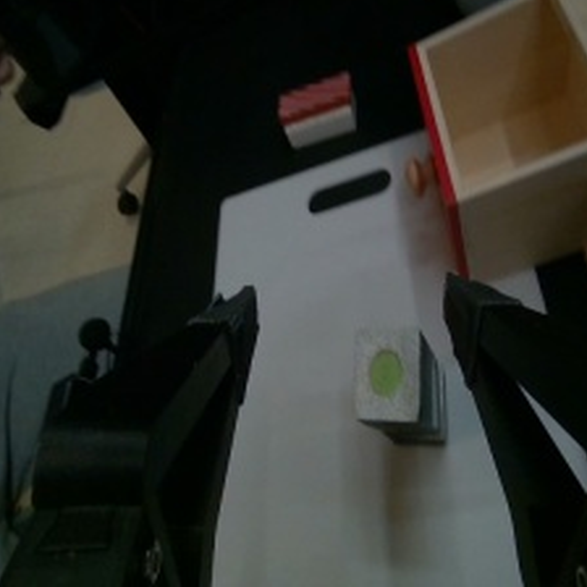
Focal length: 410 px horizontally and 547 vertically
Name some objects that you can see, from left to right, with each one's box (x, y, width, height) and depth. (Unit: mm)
white cutting board: [212, 134, 309, 453], 274 mm
red and white block: [278, 73, 78, 76], 386 mm
gray block: [354, 328, 91, 115], 205 mm

